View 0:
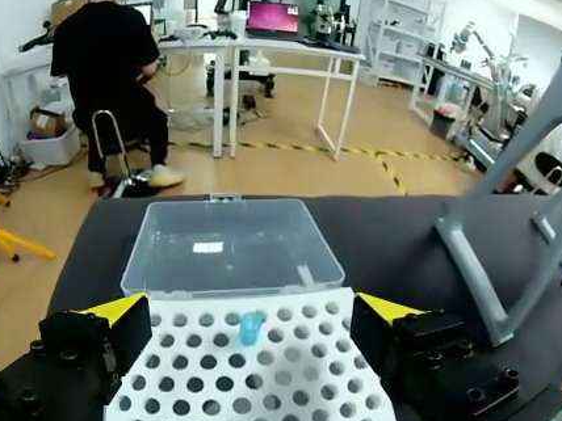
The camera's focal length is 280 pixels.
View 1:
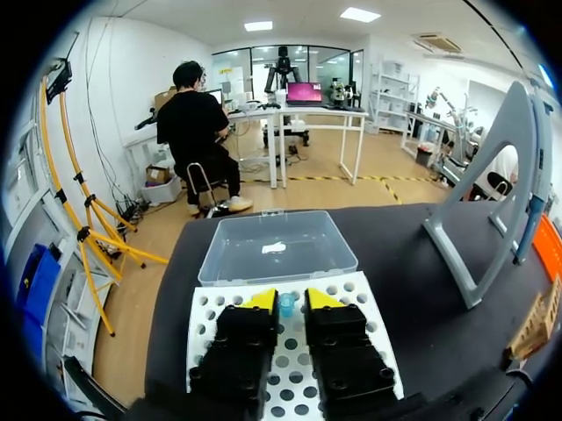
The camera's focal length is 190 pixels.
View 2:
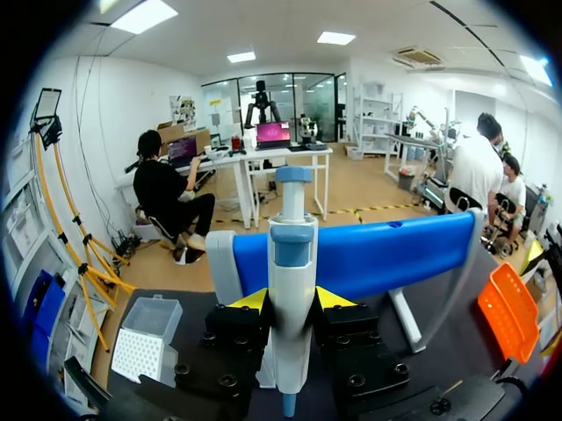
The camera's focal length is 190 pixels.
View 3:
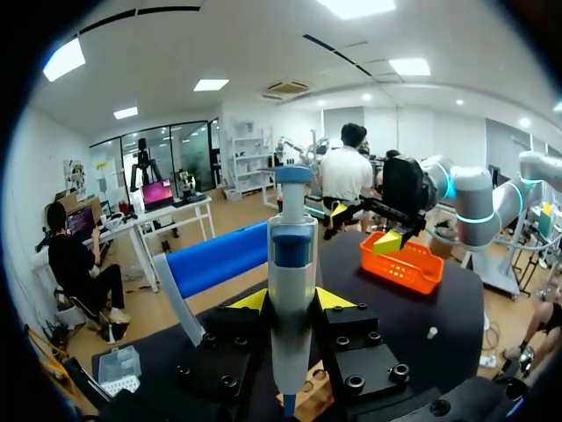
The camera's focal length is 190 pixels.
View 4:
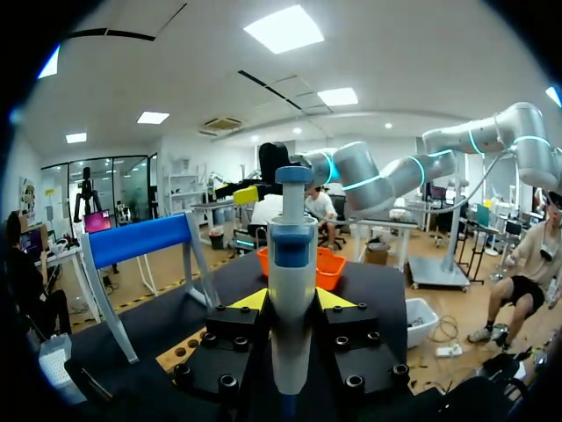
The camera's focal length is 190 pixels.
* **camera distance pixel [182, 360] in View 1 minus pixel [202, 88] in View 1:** -307.6 centimetres
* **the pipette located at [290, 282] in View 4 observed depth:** 8.4 centimetres
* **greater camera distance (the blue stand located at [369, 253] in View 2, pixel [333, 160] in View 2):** pixel [333, 160] in View 2
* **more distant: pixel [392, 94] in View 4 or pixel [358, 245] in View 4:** pixel [392, 94] in View 4
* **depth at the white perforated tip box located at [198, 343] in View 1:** 8.9 centimetres
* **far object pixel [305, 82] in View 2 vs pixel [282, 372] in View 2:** pixel [305, 82] in View 2
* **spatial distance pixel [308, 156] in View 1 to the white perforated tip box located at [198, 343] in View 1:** 250.5 centimetres
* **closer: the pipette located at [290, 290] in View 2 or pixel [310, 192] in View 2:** the pipette located at [290, 290] in View 2
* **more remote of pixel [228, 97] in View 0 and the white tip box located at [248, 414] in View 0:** pixel [228, 97] in View 0
